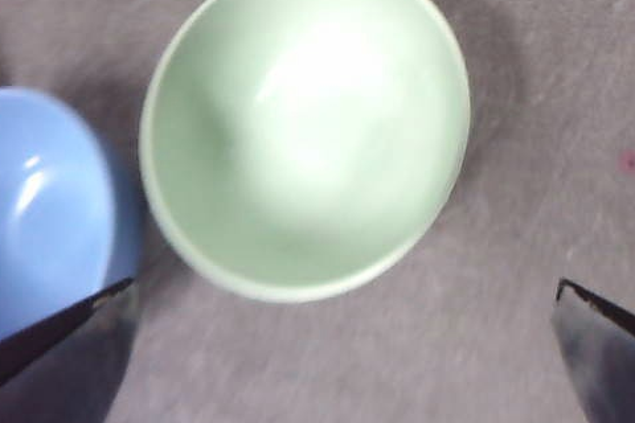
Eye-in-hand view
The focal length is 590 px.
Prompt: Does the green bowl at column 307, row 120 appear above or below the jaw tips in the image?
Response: Above

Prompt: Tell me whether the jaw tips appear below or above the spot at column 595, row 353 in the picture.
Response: Above

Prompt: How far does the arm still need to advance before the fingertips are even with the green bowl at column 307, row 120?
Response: ~0.165 m

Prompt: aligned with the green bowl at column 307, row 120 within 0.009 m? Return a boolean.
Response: False

